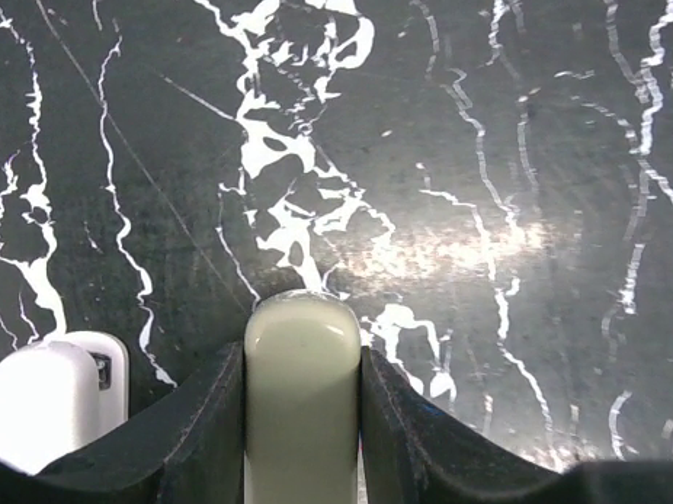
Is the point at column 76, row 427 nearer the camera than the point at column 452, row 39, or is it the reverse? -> point at column 76, row 427
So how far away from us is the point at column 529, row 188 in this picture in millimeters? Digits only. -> 224
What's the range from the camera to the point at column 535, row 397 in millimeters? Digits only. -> 218
